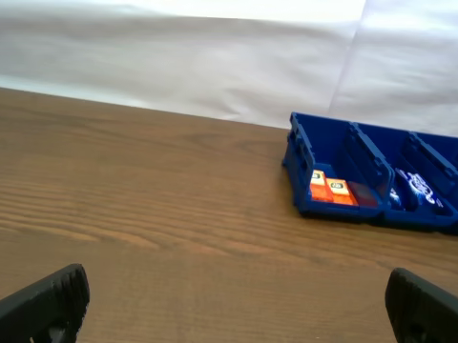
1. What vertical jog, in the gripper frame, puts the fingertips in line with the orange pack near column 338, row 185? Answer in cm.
Down by 12.3cm.
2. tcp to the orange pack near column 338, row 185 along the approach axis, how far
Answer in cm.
Approximately 29.3cm.
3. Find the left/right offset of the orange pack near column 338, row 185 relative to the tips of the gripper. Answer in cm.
Right by 12.2cm.
